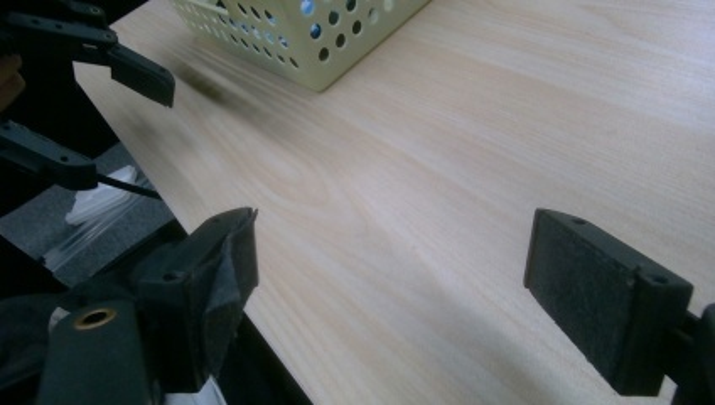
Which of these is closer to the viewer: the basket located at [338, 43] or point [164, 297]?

Point [164, 297].

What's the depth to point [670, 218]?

13.8 centimeters.

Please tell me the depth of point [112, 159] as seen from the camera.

126.5 centimeters.

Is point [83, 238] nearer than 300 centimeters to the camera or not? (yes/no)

Yes.

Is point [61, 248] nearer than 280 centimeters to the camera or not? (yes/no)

Yes.

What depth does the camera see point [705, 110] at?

16.0 centimeters.

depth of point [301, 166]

20.9 centimeters.

